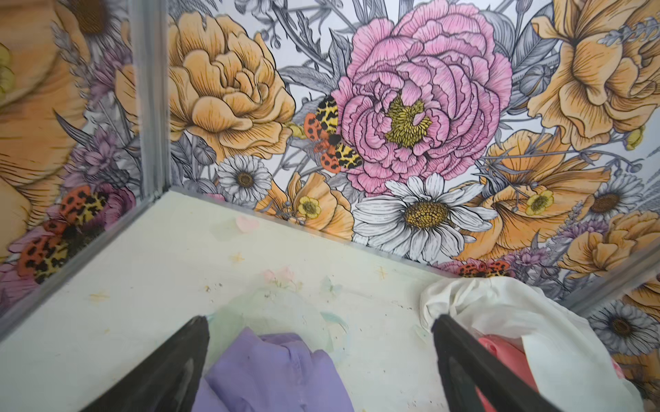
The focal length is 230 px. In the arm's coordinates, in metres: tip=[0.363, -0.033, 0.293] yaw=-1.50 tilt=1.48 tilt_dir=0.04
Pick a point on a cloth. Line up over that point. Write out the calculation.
Cloth: pixel (266, 375)
Spot straight below the gripper: below the image
Offset right in the image ≈ 0.008 m
Offset up in the image ≈ 0.070 m
Image right, in the arm's axes = (cos(yaw), sin(yaw)) = (cos(-1.50), sin(-1.50)) = (0.071, -0.997)
Image up, in the arm's axes = (-sin(yaw), cos(yaw)) = (0.997, 0.071)
Move = offset right · image right + offset up · image up = 0.008 · (0.071, -0.997) + 0.070 · (0.997, 0.071) = (0.070, -0.003) m
Goal = tip + move = (0.363, -0.033) + (0.070, -0.003) = (0.433, -0.036) m
Length of the move = √(0.070² + (-0.003)²) = 0.070 m
Already lined up (within 0.02 m)? 0.070 ≥ 0.02, so no
